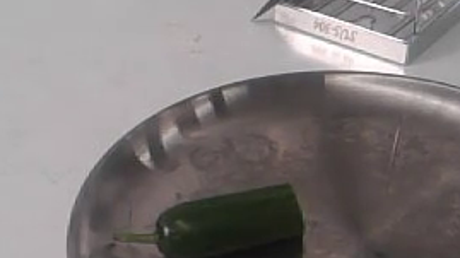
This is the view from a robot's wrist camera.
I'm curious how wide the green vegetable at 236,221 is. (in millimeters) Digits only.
26
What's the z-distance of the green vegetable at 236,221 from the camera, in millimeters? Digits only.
358
